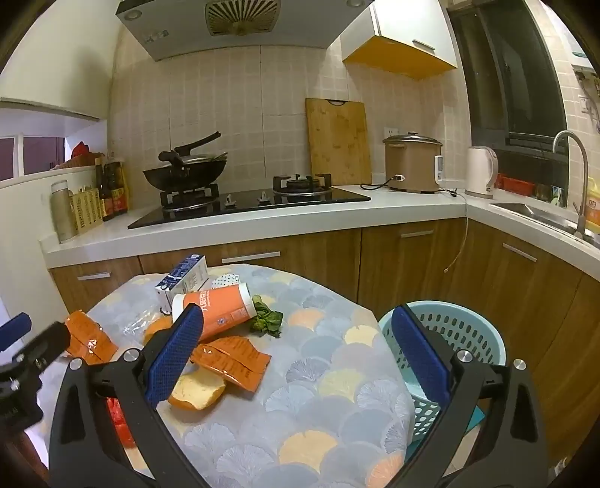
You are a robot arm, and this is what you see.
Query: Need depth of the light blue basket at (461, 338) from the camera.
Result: ~0.391 metres
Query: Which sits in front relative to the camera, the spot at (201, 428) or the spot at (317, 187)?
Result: the spot at (201, 428)
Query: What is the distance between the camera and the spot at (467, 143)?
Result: ~1.029 metres
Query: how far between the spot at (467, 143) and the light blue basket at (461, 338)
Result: ~1.230 metres
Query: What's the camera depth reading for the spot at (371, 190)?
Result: ~0.883 metres
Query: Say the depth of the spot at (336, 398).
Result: ~0.219 metres
